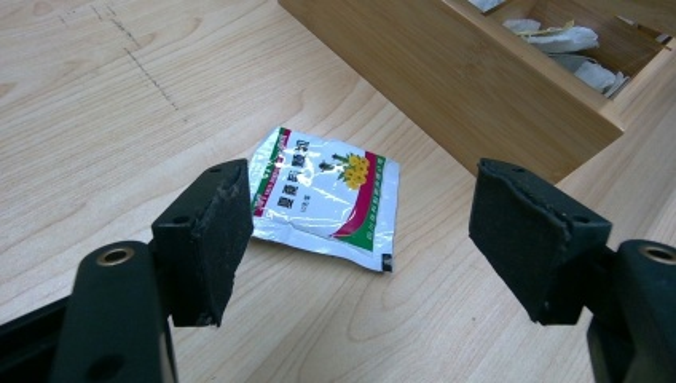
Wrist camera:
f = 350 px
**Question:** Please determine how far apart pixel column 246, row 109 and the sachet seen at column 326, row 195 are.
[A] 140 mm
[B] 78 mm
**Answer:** B

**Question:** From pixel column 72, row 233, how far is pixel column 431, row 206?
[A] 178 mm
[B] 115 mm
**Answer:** A

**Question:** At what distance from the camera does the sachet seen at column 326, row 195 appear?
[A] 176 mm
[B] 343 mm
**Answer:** A

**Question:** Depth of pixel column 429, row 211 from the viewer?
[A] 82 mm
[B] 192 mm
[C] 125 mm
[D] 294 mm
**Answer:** B

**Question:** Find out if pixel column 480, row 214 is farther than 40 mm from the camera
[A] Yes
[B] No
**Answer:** A

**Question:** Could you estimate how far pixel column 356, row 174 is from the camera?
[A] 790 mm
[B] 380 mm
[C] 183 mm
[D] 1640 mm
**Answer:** C

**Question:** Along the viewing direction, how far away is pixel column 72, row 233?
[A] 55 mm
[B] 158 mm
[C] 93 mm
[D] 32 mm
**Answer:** B

